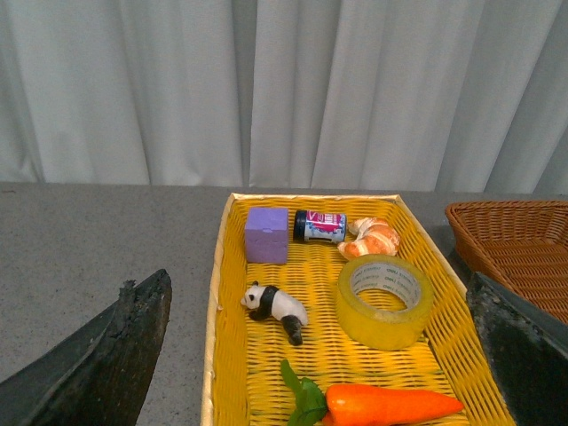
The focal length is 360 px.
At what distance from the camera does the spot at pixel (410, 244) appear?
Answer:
About 0.514 m.
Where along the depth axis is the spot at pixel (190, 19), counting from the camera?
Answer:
About 0.546 m.
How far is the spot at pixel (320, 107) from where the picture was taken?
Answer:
About 0.644 m.
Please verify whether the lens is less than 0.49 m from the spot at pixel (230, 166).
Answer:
No.
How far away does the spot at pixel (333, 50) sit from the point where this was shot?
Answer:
About 0.591 m.
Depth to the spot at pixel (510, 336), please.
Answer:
About 0.081 m.
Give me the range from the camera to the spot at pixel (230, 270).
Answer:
About 0.430 m.
